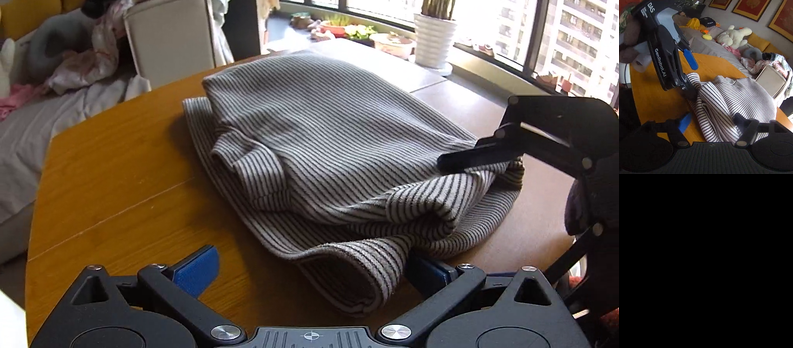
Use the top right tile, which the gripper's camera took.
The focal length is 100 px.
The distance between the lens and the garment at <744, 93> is 9.7 inches.
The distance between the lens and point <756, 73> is 36.6 inches.
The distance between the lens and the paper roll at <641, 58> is 5.5 inches.
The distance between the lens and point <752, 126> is 3.0 inches.
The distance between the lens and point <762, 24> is 55.1 inches.
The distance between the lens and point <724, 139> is 5.0 inches.
